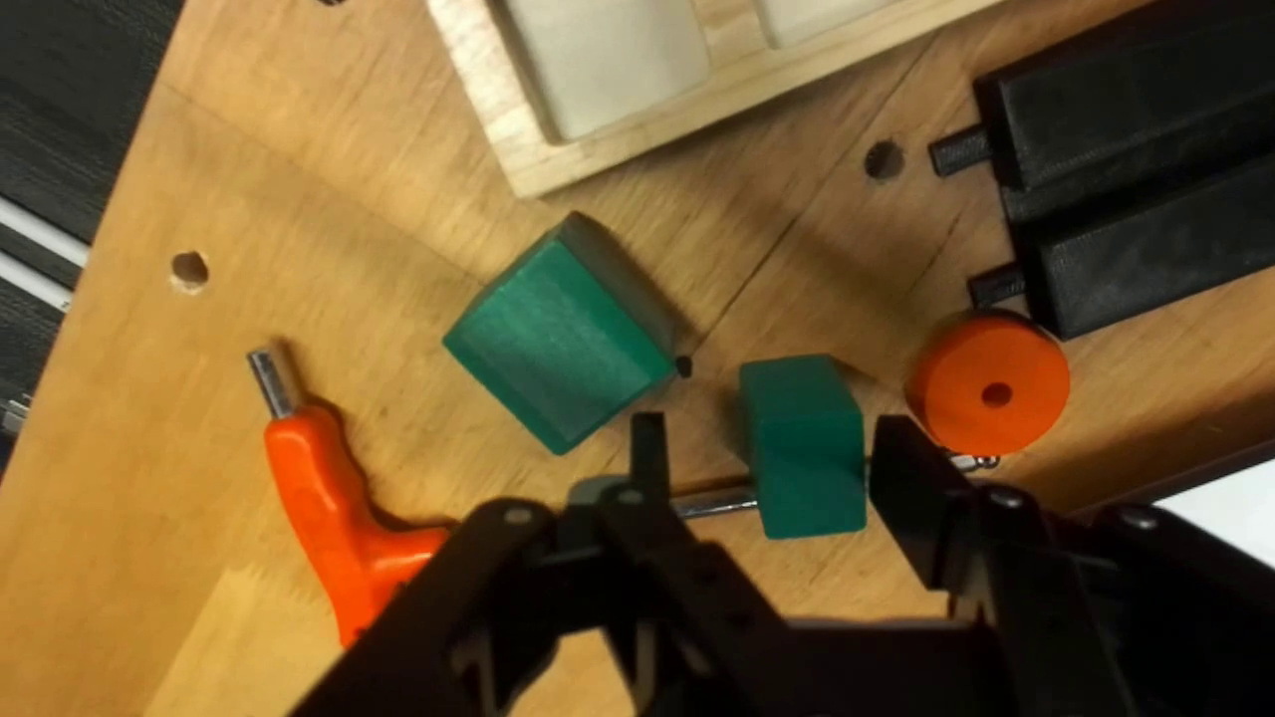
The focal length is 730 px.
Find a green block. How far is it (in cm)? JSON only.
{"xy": [560, 337], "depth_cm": 15.9}
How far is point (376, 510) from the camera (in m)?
0.213
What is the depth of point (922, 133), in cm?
16.8
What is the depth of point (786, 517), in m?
0.168
